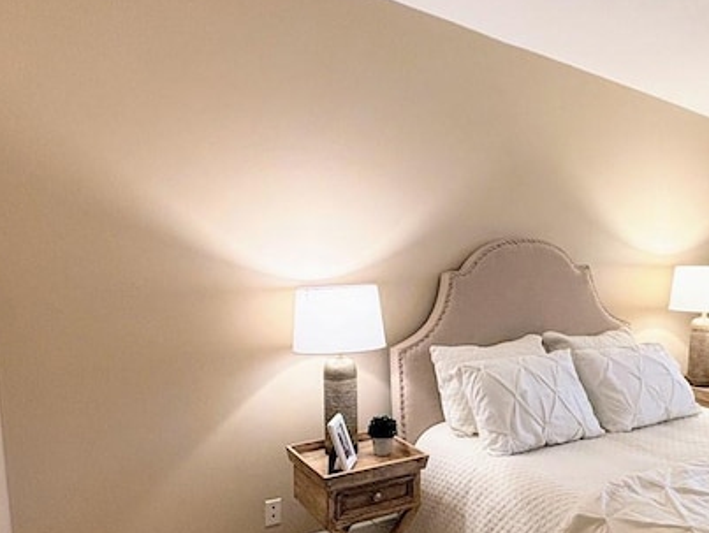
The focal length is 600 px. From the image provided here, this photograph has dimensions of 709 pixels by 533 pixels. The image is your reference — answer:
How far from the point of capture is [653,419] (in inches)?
105

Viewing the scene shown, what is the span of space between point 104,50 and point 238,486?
1.76 m

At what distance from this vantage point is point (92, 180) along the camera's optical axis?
2285mm

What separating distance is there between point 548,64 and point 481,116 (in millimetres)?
537

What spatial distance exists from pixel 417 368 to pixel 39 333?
1527 millimetres

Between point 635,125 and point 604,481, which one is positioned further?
point 635,125

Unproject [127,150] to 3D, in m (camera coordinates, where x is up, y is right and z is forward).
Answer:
(0.42, -0.83, 2.33)

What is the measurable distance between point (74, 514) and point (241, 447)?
65cm

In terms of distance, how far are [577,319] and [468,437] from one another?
1.13 meters

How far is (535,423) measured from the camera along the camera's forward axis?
94.1 inches

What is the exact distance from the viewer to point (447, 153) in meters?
2.97

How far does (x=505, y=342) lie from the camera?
118 inches

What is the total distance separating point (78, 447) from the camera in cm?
227

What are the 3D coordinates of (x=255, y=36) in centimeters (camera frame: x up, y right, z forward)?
(91, -38, 253)

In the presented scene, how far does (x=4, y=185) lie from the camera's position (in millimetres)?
2157

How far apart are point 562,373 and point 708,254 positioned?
84.5 inches

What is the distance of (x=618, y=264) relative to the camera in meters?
3.60

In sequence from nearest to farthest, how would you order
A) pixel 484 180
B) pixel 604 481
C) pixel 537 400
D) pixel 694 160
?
pixel 604 481 < pixel 537 400 < pixel 484 180 < pixel 694 160

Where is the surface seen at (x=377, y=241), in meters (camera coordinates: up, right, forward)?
(0.11, 0.11, 2.80)

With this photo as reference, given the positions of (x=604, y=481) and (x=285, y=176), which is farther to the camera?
(x=285, y=176)

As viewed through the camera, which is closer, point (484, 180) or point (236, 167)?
point (236, 167)

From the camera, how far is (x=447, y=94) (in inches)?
116

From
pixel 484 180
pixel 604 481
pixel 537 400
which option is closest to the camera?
pixel 604 481
